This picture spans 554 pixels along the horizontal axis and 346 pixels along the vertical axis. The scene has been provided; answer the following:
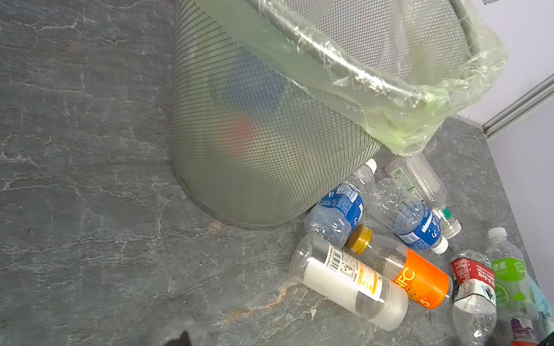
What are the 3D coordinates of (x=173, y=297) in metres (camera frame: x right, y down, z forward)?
(-0.106, 0.125, 0.345)

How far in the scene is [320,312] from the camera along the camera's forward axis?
388 mm

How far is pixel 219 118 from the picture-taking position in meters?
0.263

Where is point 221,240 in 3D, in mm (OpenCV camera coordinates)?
(-64, 78, 391)

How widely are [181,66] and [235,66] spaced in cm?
8.5

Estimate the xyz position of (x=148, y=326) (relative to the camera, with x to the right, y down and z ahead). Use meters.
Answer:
(-0.125, 0.144, 0.327)

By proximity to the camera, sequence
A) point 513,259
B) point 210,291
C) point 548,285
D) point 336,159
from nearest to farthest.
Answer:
point 336,159 → point 210,291 → point 513,259 → point 548,285

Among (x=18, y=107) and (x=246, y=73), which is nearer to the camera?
(x=246, y=73)

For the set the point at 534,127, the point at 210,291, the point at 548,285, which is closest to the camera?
the point at 210,291

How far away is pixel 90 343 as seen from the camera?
0.307 m

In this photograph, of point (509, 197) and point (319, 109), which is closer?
point (319, 109)

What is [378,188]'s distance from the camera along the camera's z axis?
44.8cm

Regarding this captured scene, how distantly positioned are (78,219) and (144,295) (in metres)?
0.100

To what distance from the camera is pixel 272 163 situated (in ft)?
0.918

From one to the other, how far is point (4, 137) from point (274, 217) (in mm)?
286

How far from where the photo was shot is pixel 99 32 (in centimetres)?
46.9

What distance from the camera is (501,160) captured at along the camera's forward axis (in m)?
0.786

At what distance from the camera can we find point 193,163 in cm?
34.3

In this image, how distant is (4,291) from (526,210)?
968mm

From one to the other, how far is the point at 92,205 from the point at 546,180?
92.0 centimetres

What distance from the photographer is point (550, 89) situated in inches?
26.43

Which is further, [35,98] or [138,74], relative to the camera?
[138,74]
